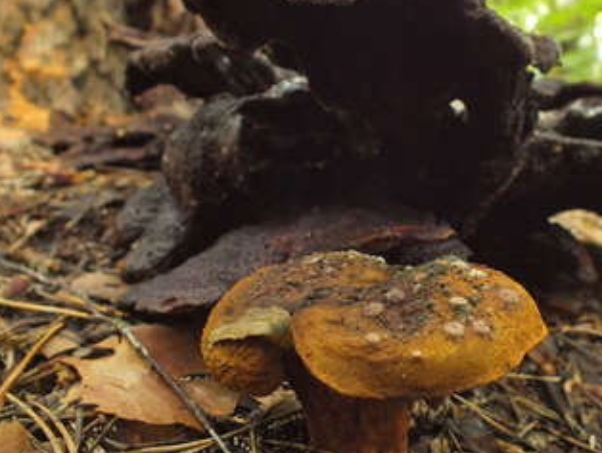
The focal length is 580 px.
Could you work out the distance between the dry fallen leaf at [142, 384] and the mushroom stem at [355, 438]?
5.8 centimetres
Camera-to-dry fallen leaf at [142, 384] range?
14.6 centimetres
